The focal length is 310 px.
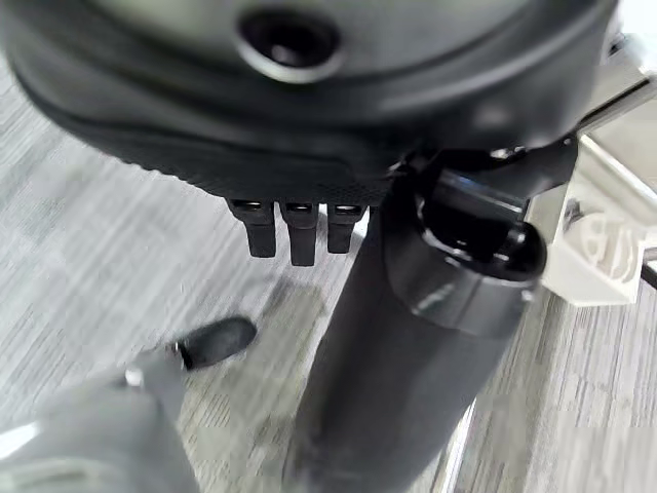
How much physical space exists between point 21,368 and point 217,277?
33.7cm

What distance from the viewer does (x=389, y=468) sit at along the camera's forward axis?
94mm

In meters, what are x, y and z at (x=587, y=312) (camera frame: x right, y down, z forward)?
(0.703, 0.156, 0.899)

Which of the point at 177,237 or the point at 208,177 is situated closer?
the point at 208,177

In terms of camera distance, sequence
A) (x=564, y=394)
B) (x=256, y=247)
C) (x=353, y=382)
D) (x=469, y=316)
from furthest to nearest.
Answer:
1. (x=564, y=394)
2. (x=256, y=247)
3. (x=353, y=382)
4. (x=469, y=316)

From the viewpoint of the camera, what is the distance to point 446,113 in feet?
0.174

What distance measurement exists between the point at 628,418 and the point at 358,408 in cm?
120.3

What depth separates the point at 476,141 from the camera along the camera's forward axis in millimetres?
60

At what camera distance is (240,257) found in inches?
25.20

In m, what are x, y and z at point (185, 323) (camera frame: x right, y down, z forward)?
(-0.302, 0.122, 0.592)

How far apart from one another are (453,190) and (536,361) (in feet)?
3.080

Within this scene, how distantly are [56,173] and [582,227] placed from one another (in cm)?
109.6

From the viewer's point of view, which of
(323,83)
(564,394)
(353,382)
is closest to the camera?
(323,83)

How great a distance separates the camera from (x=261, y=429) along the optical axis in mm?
599

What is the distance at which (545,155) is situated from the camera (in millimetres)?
71

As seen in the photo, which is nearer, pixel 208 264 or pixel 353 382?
pixel 353 382

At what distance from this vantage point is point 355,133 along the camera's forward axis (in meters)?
0.056

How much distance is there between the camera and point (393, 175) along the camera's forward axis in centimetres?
7.1

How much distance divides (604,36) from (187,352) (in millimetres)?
628

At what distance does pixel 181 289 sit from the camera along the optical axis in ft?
1.967

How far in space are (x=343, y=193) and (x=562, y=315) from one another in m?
1.011

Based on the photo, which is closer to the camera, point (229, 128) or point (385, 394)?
point (229, 128)

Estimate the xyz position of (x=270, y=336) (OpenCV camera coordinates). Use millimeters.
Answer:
(-149, 158, 632)
